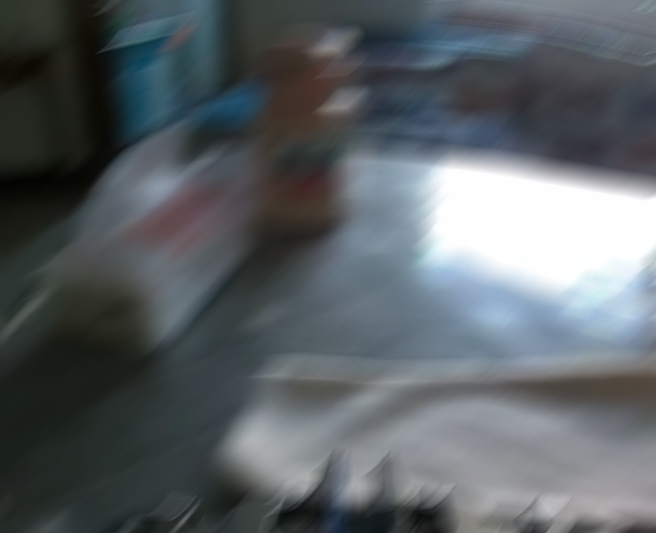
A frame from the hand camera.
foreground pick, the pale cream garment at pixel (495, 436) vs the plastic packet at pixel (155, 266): pale cream garment
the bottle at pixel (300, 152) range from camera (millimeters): 393
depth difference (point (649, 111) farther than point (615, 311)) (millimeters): 1202
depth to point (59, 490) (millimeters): 210
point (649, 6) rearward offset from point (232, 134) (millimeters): 713
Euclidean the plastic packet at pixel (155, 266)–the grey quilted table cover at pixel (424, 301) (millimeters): 168
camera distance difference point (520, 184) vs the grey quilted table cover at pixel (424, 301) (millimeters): 190
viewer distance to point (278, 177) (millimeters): 409
